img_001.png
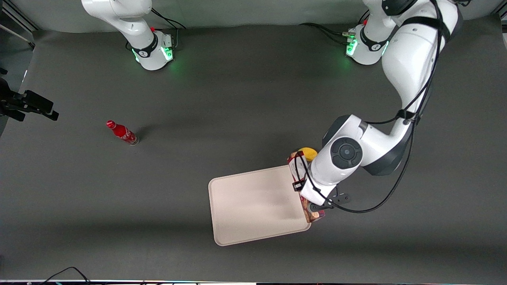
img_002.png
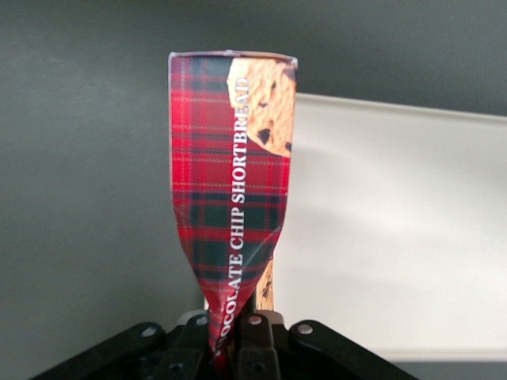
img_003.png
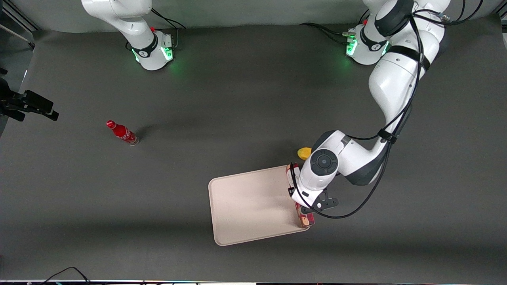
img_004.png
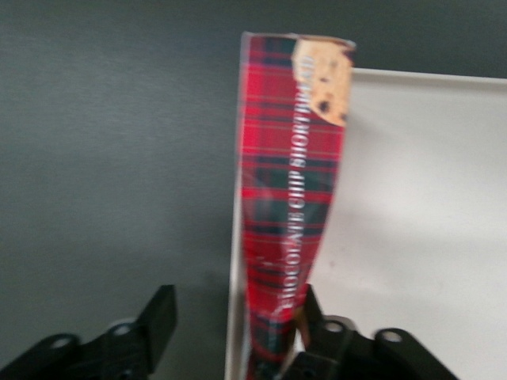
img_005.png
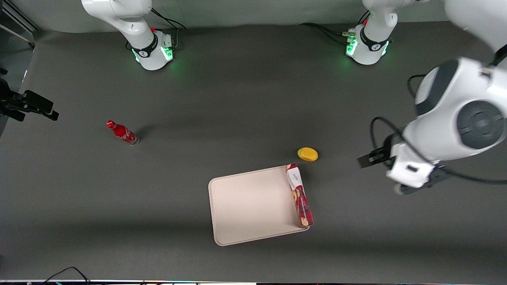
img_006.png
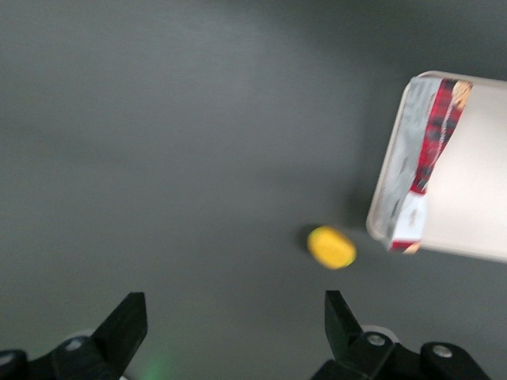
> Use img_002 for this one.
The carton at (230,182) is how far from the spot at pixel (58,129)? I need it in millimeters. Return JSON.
{"value_mm": 258}
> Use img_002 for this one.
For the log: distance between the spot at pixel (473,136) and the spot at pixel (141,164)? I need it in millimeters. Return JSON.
{"value_mm": 336}
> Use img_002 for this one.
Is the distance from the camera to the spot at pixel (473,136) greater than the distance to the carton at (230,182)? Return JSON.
{"value": true}
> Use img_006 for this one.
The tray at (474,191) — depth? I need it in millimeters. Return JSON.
{"value_mm": 482}
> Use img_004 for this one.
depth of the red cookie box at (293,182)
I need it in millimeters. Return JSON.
{"value_mm": 113}
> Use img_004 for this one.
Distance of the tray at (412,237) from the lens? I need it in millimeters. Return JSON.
{"value_mm": 210}
